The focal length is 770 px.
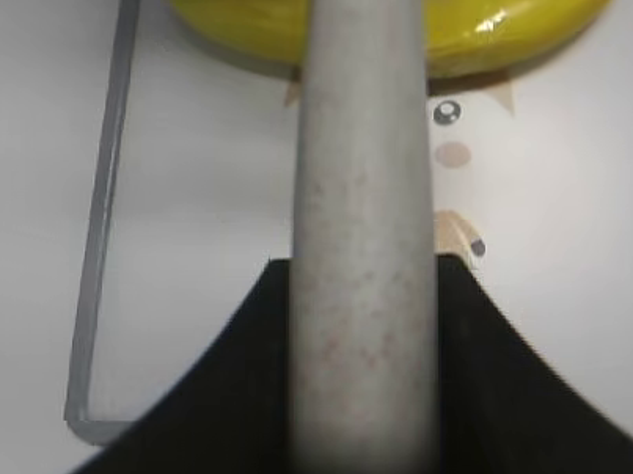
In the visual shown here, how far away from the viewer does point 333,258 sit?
9.7cm

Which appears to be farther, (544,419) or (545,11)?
(545,11)

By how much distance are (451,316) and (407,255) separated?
0.011 meters

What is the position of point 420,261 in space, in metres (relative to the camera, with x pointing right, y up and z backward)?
(0.013, -0.003, -0.099)

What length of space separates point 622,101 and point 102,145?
8.00 inches

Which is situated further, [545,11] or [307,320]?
[545,11]

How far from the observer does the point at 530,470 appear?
6.9 cm

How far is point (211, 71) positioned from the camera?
307 millimetres

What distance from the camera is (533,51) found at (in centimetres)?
27.3

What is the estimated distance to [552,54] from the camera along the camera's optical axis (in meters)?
0.292

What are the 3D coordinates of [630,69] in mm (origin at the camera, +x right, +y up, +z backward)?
(122, 65, -287)

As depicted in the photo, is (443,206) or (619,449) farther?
(443,206)

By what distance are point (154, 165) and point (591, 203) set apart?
167 mm

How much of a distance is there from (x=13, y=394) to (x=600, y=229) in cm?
22.5

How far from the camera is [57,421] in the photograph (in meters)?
0.298

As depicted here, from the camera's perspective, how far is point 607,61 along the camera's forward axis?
0.948 ft

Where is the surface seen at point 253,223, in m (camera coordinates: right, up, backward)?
(-0.024, 0.005, -0.295)

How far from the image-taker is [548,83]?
290mm

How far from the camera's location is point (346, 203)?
3.82 inches

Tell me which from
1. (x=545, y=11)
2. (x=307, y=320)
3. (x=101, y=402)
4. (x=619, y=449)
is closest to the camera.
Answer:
(x=619, y=449)

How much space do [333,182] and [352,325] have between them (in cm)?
1.8

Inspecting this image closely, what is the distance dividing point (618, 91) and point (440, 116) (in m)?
0.069

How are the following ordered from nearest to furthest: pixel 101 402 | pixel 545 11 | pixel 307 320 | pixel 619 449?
pixel 619 449
pixel 307 320
pixel 545 11
pixel 101 402
